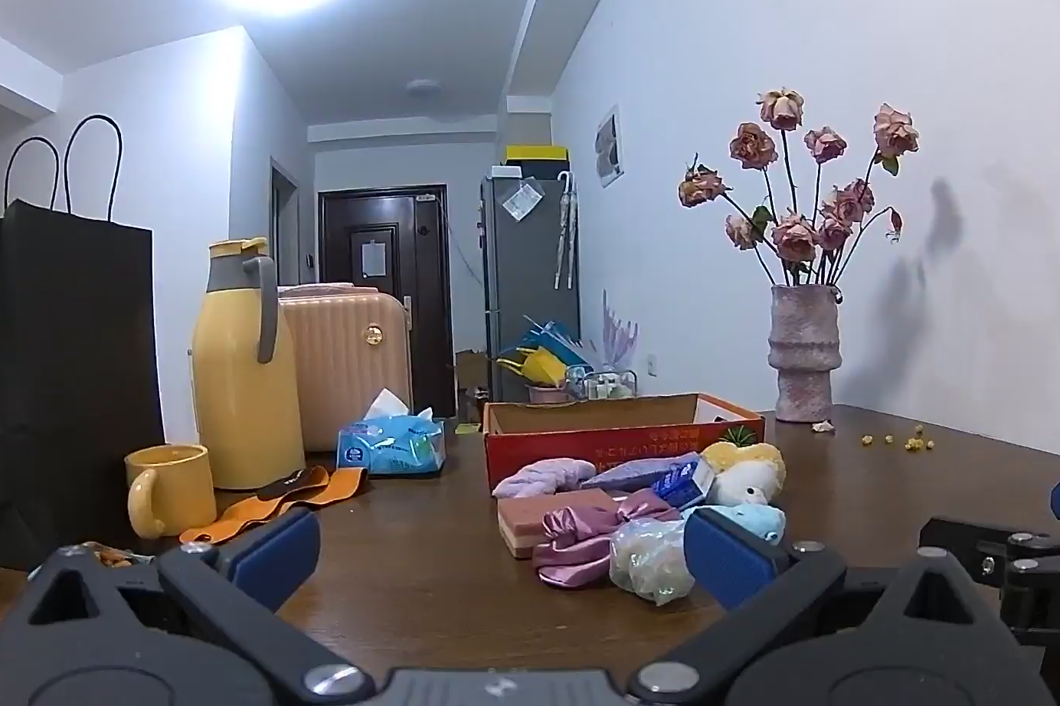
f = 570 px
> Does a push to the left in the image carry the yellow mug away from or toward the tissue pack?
away from
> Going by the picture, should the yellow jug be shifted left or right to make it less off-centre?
right
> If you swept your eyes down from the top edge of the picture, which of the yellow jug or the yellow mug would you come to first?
the yellow jug
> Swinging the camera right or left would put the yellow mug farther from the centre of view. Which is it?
right
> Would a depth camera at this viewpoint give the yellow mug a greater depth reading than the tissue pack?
no
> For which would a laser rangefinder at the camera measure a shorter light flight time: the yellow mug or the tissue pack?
the yellow mug
